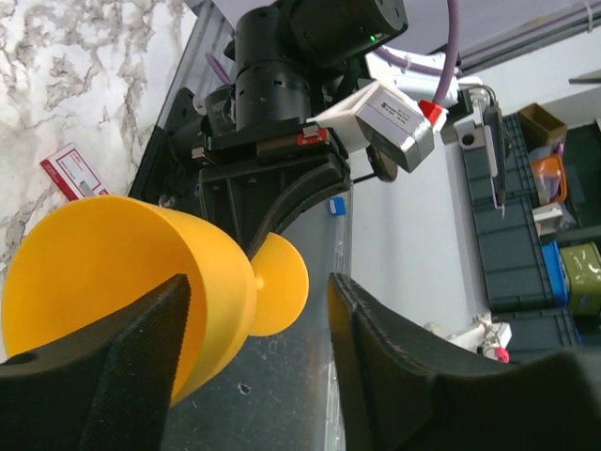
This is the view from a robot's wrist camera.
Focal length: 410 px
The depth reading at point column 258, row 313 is twenty-eight centimetres.
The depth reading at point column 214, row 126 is forty-five centimetres.
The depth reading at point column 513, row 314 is two hundred six centimetres.
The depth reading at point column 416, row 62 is forty-five centimetres.
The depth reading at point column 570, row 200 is two hundred forty-six centimetres.
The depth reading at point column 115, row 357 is eight centimetres.
